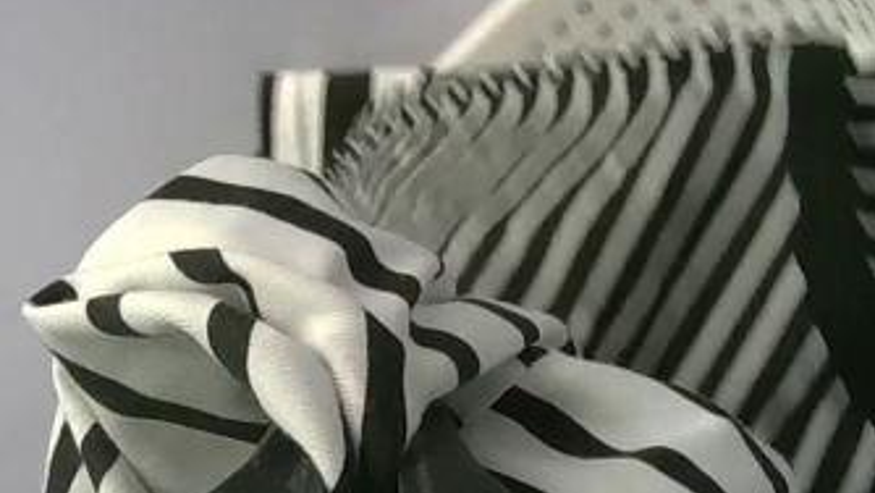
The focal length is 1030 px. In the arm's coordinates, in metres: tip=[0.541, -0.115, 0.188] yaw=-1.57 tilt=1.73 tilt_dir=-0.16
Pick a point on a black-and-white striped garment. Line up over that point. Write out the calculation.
Black-and-white striped garment: pixel (721, 208)
Spot straight below the gripper: (366, 406)
Gap right in the picture ~ 0.041 m
Gap up in the picture ~ 0.080 m
Picture right, in the arm's axes = (cos(yaw), sin(yaw)) = (cos(-1.57), sin(-1.57)) = (0.001, -1.000)
Picture up, in the arm's axes = (-sin(yaw), cos(yaw)) = (1.000, 0.001)
Move = gap right * picture right + gap up * picture up = 0.041 * (0.001, -1.000) + 0.080 * (1.000, 0.001) = (0.080, -0.041) m
New position = tip + move = (0.541, -0.115) + (0.080, -0.041) = (0.621, -0.156) m
Distance to move = sqrt(0.080**2 + (-0.041)**2) = 0.090 m
Lined up before the move (within 0.02 m)? 0.090 >= 0.02, so no
